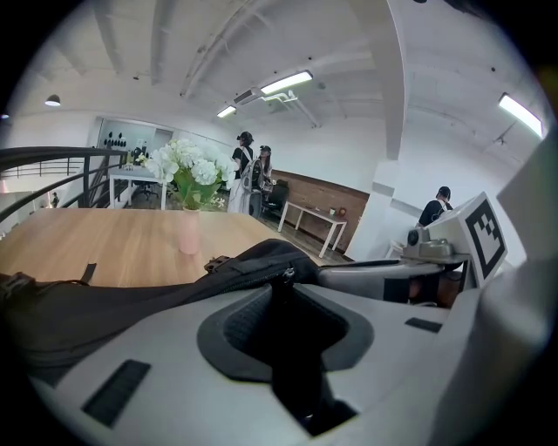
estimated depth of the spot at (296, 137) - 3.3 m
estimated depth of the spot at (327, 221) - 2.9 m
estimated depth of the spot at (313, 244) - 2.8 m
